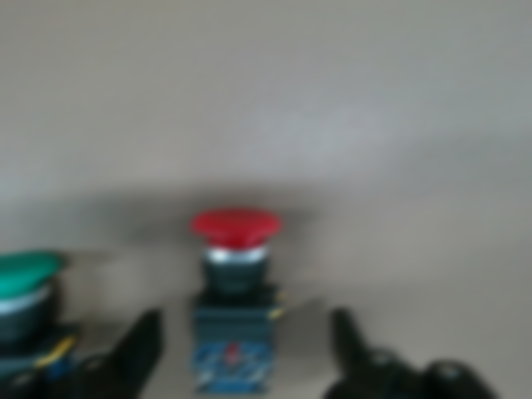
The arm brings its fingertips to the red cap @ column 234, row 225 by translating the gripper 4 mm to the left, 51 mm up and 17 mm back.
